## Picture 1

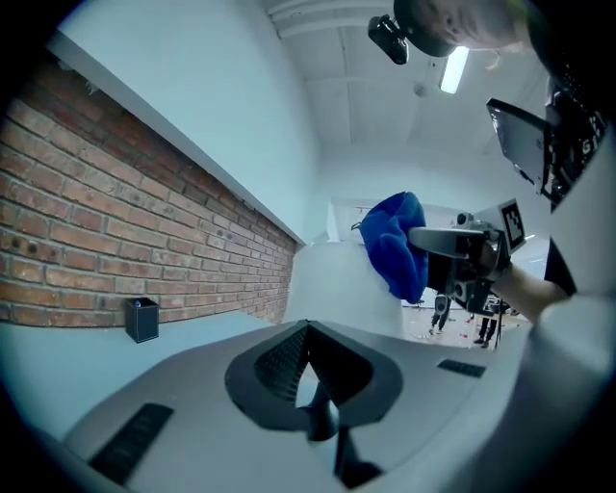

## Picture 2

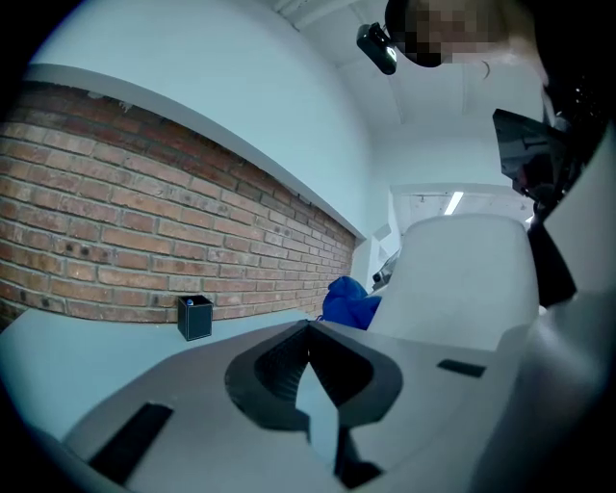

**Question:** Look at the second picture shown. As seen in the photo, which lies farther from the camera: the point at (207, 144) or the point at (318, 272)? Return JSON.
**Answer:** {"result": "point at (318, 272)"}

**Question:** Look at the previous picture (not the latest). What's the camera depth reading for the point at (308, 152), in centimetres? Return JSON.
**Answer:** {"result_cm": 154.9}

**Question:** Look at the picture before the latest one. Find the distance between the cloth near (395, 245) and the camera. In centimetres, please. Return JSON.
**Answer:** {"result_cm": 14.6}

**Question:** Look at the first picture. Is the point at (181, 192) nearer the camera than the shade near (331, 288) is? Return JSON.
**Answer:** {"result": false}

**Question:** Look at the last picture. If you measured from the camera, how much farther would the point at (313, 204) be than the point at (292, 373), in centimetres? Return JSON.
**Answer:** {"result_cm": 89.5}

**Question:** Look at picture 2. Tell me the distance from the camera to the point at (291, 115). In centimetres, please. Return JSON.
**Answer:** {"result_cm": 56.7}

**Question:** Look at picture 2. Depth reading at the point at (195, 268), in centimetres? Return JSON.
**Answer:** {"result_cm": 44.6}

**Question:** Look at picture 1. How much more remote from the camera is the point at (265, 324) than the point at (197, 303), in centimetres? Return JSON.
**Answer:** {"result_cm": 15.2}

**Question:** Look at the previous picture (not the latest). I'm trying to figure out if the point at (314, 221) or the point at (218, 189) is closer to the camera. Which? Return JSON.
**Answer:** {"result": "point at (218, 189)"}

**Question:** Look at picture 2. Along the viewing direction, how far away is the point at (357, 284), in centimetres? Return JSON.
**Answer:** {"result_cm": 23.5}

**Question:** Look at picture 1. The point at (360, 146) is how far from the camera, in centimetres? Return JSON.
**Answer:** {"result_cm": 201.4}

